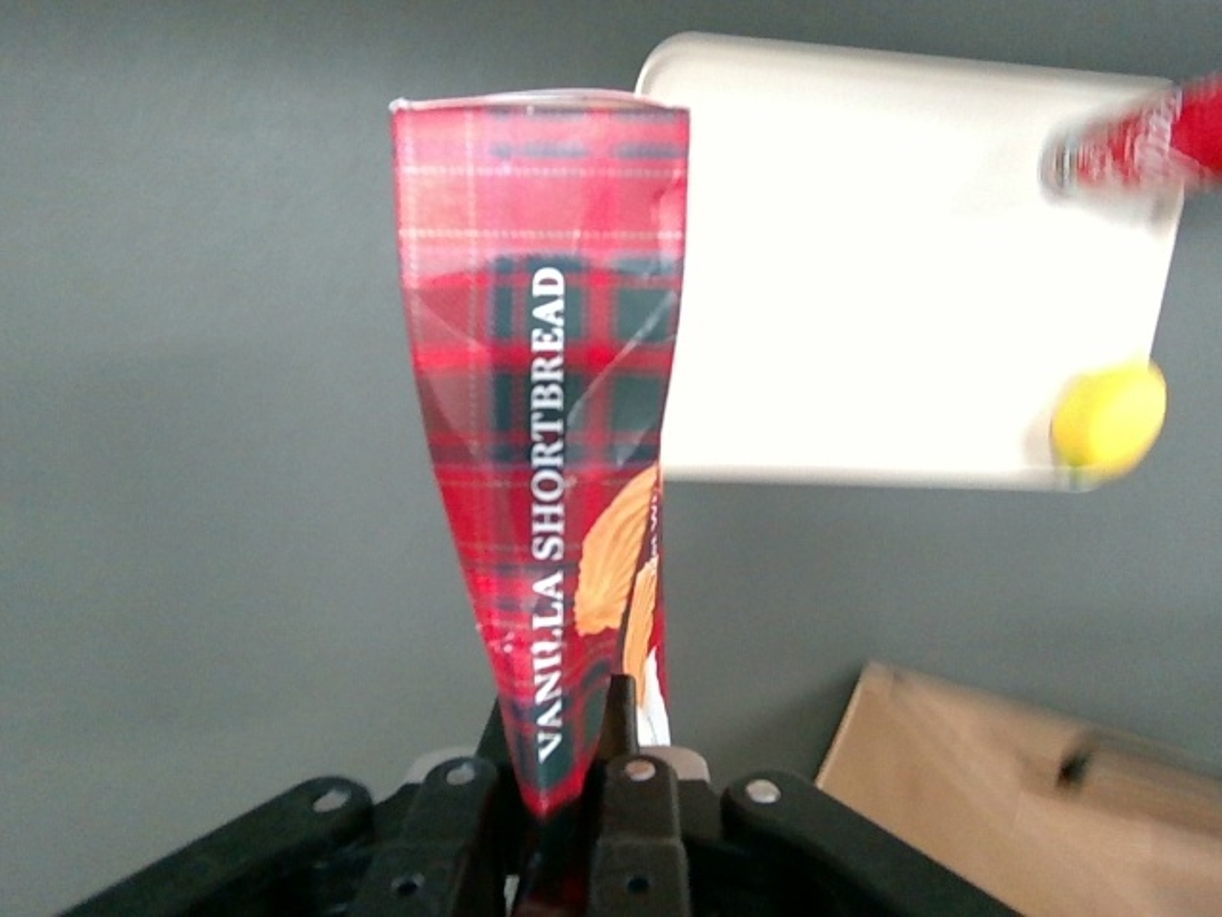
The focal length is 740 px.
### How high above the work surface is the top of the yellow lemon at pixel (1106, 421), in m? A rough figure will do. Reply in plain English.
It reaches 0.04m.

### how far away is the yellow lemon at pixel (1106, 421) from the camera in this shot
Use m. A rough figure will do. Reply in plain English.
0.50m or so.

